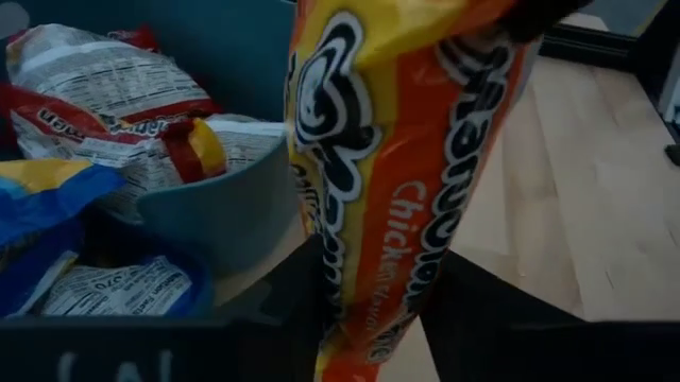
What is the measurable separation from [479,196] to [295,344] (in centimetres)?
28.2

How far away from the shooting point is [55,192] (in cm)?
15.3

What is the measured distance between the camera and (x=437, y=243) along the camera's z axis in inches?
2.78

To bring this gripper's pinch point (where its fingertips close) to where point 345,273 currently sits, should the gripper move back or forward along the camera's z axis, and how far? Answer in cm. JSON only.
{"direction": "back", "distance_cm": 3.3}

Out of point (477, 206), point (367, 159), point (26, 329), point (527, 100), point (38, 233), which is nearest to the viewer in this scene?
point (26, 329)

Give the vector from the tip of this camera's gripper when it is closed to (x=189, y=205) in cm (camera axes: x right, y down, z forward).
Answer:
(-7.7, -1.4, 4.1)

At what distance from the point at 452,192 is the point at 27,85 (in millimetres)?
283

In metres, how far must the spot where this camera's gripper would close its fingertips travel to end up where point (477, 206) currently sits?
0.223

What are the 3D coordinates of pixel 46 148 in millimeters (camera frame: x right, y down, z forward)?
(-156, -24, 180)

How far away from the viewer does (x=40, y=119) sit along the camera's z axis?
17.6cm

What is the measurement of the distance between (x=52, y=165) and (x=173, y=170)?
0.052 m

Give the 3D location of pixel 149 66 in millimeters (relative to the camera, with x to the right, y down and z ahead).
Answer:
(-142, -94, 250)

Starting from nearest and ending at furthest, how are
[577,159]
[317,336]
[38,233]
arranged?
1. [317,336]
2. [38,233]
3. [577,159]

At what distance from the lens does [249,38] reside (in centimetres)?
27.8

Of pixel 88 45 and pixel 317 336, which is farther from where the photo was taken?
pixel 88 45

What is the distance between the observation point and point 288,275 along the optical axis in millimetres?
76

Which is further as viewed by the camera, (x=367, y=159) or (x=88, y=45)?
(x=88, y=45)

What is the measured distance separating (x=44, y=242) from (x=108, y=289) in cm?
3.5

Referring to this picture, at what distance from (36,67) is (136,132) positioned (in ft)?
0.360

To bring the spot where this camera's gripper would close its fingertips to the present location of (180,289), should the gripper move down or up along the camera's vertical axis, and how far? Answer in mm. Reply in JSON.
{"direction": "down", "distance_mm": 28}

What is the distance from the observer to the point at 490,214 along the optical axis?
0.298 metres

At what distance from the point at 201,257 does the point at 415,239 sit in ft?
0.479

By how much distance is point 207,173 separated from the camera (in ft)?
0.608

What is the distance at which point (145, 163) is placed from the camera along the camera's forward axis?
170 millimetres

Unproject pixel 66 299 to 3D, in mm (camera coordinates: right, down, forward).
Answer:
(-123, 47, 151)

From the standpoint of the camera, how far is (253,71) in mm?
295

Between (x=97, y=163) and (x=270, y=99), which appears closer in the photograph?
(x=97, y=163)
